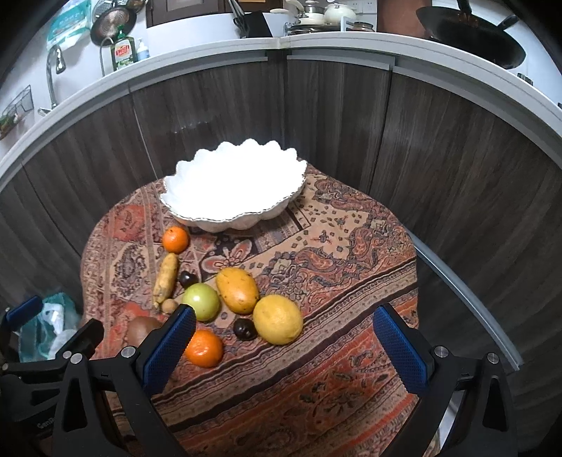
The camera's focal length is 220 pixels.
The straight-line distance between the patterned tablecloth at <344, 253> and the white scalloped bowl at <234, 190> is 27 centimeters.
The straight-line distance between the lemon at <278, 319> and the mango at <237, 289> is 7 centimeters.
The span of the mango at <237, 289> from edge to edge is 5 centimeters.
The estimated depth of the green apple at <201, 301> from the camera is 24 centimeters.
